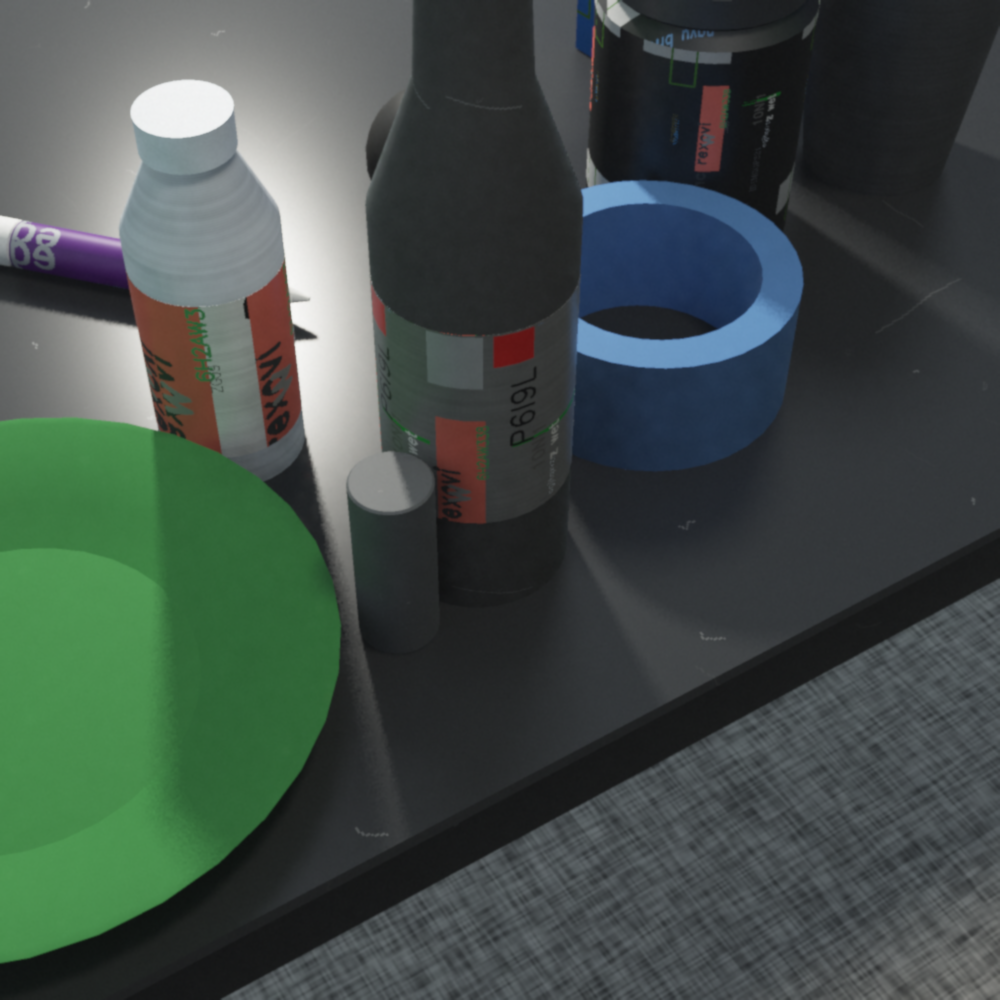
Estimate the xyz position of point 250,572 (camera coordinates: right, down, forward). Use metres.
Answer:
(-0.079, 0.023, 0.530)

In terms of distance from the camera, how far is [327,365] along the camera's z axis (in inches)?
24.31

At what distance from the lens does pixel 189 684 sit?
0.511m

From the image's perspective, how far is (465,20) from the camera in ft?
1.318

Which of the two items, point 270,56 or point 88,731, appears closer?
point 88,731

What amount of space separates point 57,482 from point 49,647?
0.064 meters

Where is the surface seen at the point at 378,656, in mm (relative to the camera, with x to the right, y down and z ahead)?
(-38, 49, 523)

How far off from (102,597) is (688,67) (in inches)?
10.60

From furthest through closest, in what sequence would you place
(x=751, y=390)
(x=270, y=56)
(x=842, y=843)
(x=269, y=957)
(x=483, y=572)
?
1. (x=842, y=843)
2. (x=270, y=56)
3. (x=751, y=390)
4. (x=483, y=572)
5. (x=269, y=957)

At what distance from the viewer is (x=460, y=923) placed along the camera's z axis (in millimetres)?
1292

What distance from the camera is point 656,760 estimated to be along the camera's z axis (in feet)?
1.732

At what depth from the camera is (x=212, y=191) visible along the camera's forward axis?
498mm

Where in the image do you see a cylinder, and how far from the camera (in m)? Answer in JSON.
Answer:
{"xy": [394, 550], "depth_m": 0.488}

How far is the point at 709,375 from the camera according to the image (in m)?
0.551

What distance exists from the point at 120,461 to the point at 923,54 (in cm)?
33.6

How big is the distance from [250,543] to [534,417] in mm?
110

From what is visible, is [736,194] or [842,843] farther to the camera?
[842,843]

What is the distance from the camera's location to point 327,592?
0.513 metres
